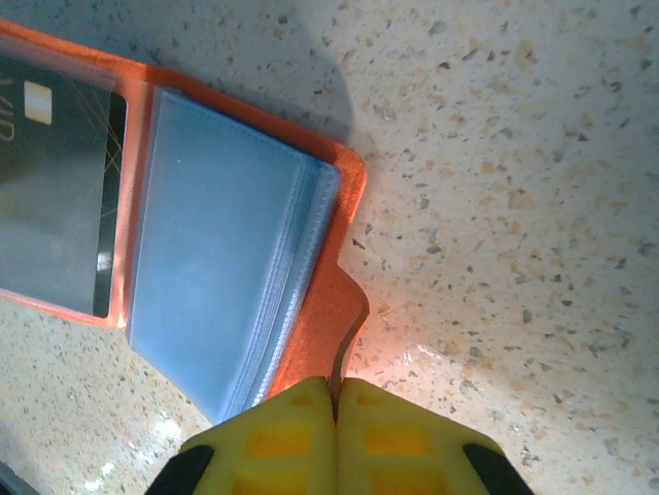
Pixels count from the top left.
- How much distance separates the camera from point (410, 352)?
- 4.3 inches
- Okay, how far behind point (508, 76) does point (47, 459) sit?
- 6.9 inches
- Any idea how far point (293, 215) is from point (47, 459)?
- 10.8 inches
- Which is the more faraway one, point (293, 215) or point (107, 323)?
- point (107, 323)
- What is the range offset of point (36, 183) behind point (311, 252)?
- 1.0 inches
